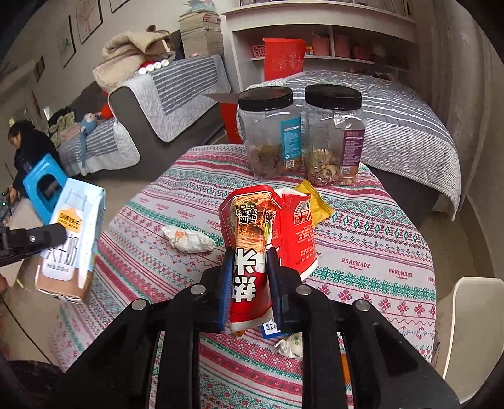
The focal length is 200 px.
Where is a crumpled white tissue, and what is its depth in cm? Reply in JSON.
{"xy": [188, 240], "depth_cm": 26.4}
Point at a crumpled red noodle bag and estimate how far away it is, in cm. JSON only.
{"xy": [268, 220], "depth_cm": 11.8}
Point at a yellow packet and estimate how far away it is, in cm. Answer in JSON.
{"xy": [315, 204], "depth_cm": 28.9}
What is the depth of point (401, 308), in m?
0.163
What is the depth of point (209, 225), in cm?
31.0
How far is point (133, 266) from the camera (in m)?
0.273
